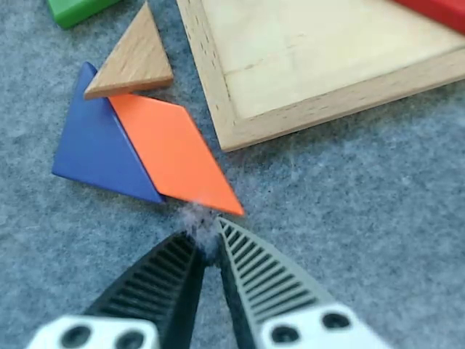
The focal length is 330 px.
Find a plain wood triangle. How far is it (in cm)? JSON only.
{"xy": [136, 65], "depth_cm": 12.6}
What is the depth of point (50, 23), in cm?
14.5
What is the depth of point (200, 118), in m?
0.14
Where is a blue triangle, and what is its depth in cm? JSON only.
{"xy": [96, 154], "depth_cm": 12.9}
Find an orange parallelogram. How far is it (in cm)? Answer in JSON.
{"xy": [183, 169], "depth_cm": 12.6}
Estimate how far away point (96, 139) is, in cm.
12.9
